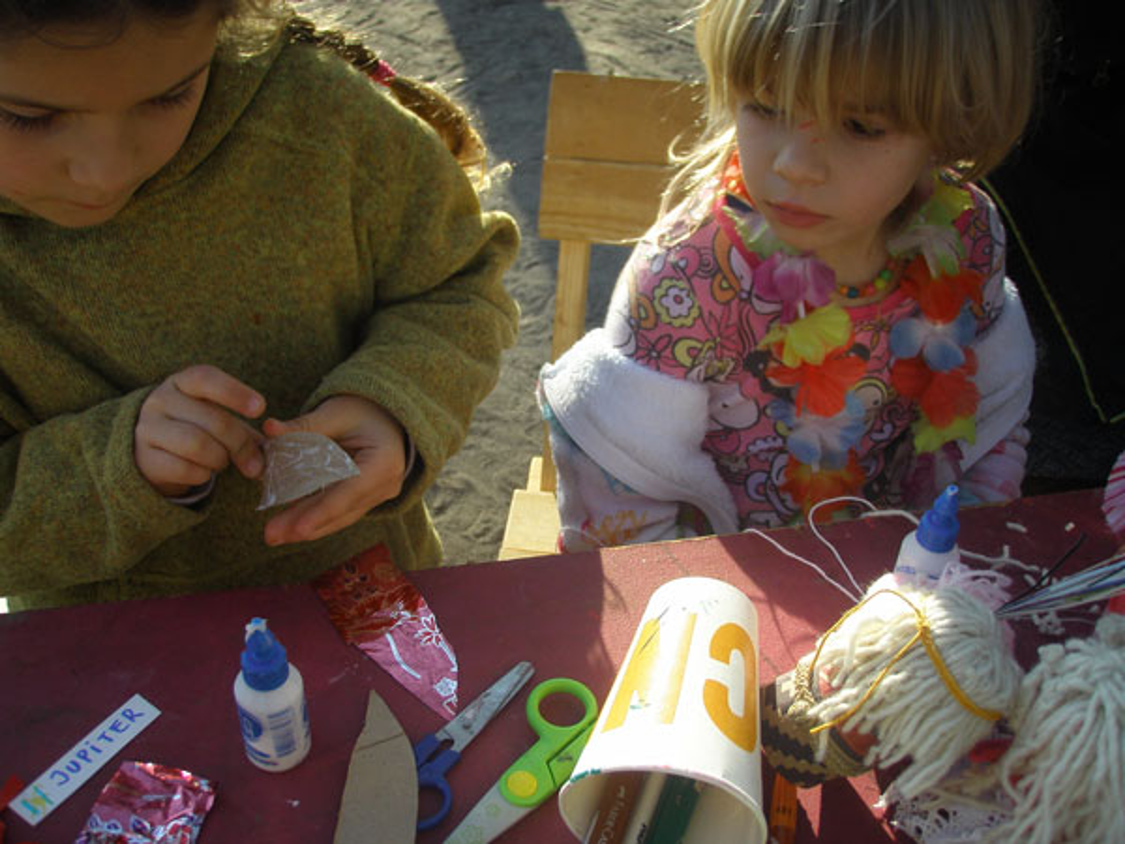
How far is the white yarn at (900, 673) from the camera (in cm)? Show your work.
Edge pixels: (970, 580), (820, 738)
Real size ≈ 15.4 cm
Apparent size = √((970 - 820)² + (738 - 580)²) = 218 px
Focal length ≈ 890 px
Depth = focal length · real size / apparent size = 890 · 15.4 / 218 = 62.9 cm
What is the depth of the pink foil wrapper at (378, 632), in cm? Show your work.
Edge pixels: (341, 565), (456, 712)
Real size ≈ 18.4 cm
Apparent size = √((456 - 341)² + (712 - 565)²) = 187 px
Depth = focal length · real size / apparent size = 890 · 18.4 / 187 = 87.6 cm
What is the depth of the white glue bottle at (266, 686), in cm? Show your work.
Edge pixels: (256, 617), (281, 773)
Real size ≈ 12.7 cm
Apparent size = √((281 - 256)² + (773 - 617)²) = 158 px
Depth = focal length · real size / apparent size = 890 · 12.7 / 158 = 71.5 cm
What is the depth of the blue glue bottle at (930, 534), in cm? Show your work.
Edge pixels: (959, 489), (893, 573)
Real size ≈ 9.6 cm
Apparent size = √((959 - 893)² + (573 - 489)²) = 107 px
Depth = focal length · real size / apparent size = 890 · 9.6 / 107 = 79.9 cm
